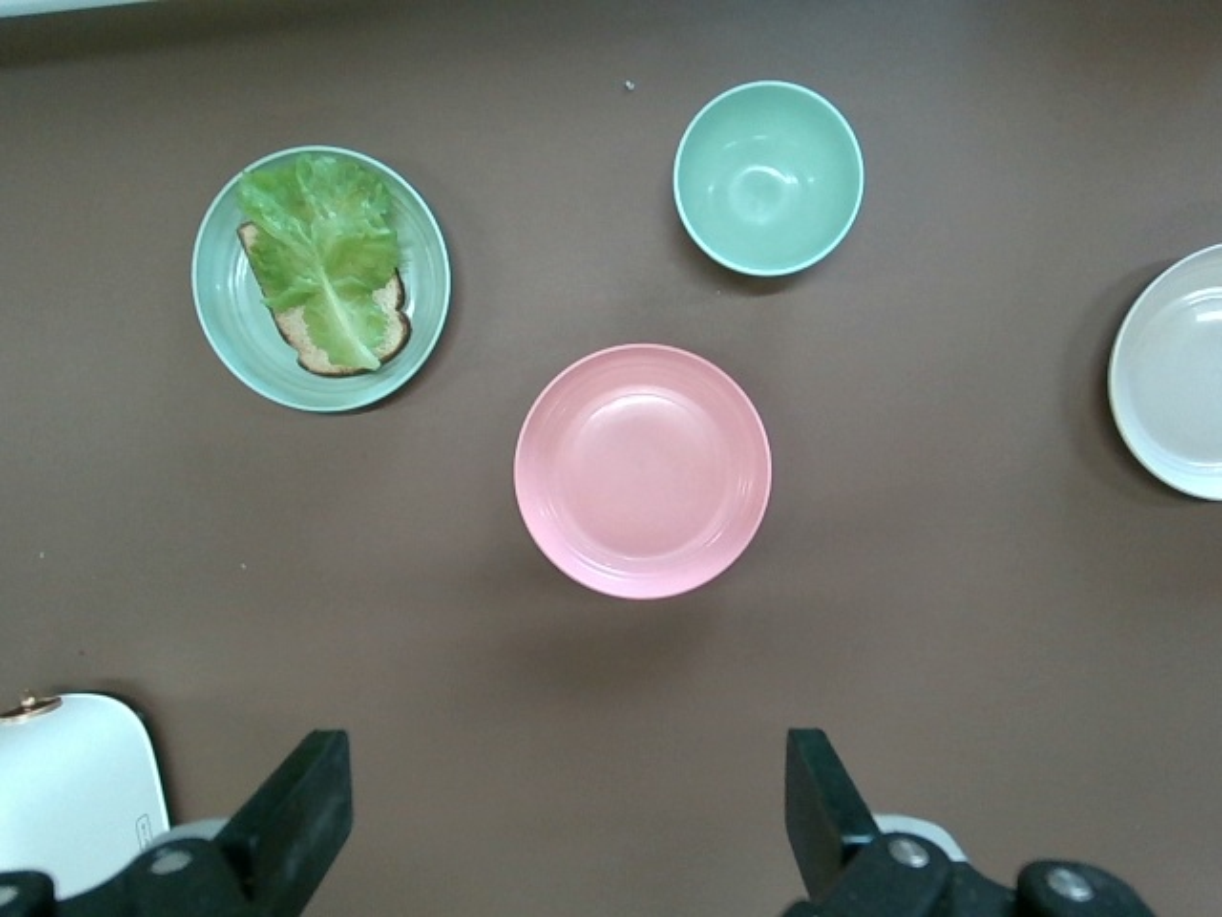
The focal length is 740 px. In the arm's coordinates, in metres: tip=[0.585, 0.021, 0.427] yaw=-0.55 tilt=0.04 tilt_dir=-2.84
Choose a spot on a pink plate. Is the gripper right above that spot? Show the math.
Pink plate: at (642, 467)
Where the gripper would land: (619, 481)
Gap right in the image: about 0.018 m
Gap up in the image: about 0.010 m
Image right, in the arm's axes = (cos(yaw), sin(yaw)) = (cos(-0.55), sin(-0.55)) = (0.853, -0.523)
Image up, in the arm's axes = (-sin(yaw), cos(yaw)) = (0.523, 0.853)
Move = gap right * image right + gap up * image up = 0.018 * (0.853, -0.523) + 0.010 * (0.523, 0.853) = (0.021, -0.001) m
Goal = tip + move = (0.585, 0.021) + (0.021, -0.001) = (0.606, 0.020) m
Distance to move = sqrt(0.021^2 + (-0.001)^2) = 0.021 m
Lined up (within 0.02 m)? 0.021 >= 0.02, so no
